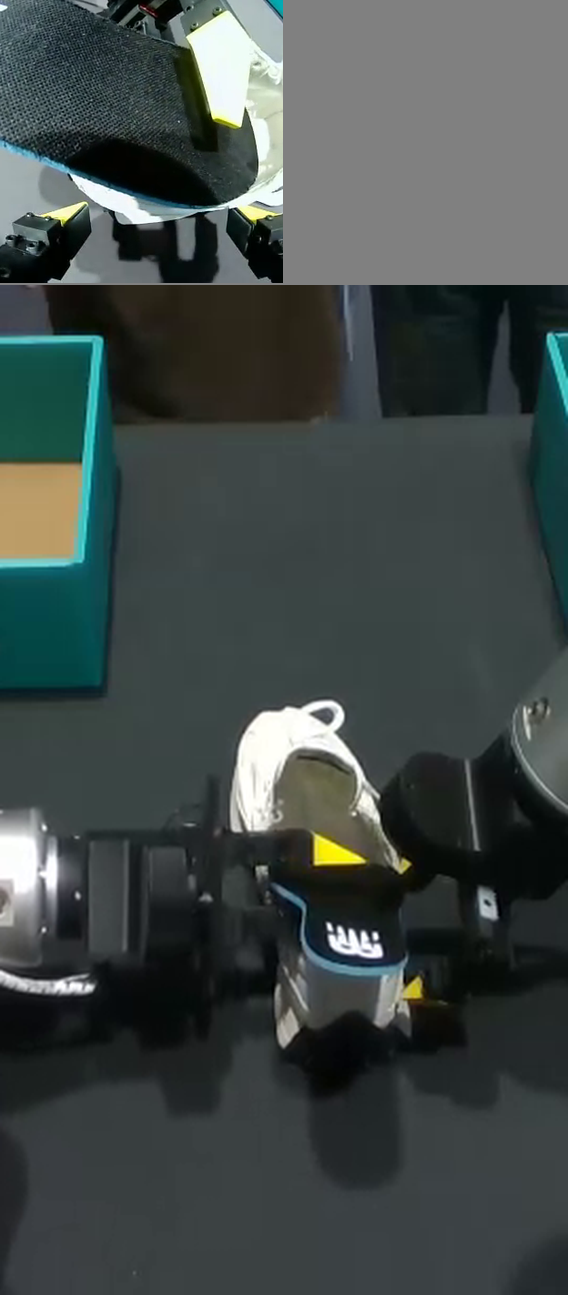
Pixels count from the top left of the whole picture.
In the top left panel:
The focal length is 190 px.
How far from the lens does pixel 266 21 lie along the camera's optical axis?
10.98 inches

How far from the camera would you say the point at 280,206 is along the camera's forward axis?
0.156 meters

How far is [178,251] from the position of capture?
0.157 metres

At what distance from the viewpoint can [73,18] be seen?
0.046 m

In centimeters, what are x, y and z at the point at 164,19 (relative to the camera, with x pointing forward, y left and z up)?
(10.7, -1.3, 7.9)

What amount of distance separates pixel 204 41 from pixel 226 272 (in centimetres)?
19.1

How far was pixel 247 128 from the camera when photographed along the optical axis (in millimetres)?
96

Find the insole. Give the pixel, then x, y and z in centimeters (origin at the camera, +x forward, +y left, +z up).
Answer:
(46,82), at (3.9, 2.2, 1.3)

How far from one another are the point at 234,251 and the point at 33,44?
20.6 centimetres

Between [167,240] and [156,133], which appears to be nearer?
[156,133]

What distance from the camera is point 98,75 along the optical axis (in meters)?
0.048

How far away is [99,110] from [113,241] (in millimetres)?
159

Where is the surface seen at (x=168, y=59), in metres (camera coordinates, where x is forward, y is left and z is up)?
(0.067, -0.010, 0.031)

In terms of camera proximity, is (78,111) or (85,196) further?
(85,196)

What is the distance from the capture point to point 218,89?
61 millimetres

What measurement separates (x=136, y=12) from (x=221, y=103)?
0.086 meters

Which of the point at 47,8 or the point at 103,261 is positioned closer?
the point at 47,8

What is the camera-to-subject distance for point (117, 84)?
0.170ft
